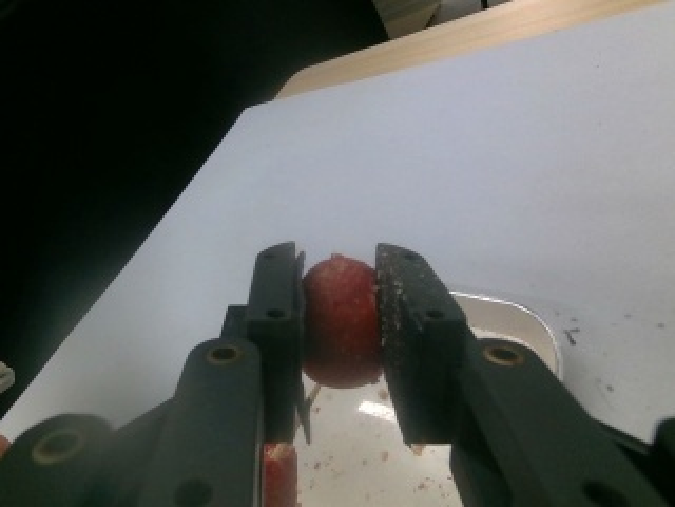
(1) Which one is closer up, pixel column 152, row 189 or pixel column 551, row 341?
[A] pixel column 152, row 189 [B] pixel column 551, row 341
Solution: B
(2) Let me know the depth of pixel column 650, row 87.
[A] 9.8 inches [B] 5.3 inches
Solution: A
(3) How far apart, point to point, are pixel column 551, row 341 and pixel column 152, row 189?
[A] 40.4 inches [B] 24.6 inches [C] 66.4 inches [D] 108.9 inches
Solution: A
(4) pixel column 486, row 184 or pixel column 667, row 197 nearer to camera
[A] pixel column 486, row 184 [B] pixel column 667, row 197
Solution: B
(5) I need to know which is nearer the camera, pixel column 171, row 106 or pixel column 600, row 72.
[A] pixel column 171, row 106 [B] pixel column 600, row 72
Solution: B
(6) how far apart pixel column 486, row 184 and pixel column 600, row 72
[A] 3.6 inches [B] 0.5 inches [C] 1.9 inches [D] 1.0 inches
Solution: A
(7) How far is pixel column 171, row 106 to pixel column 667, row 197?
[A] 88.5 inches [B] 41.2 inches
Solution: B
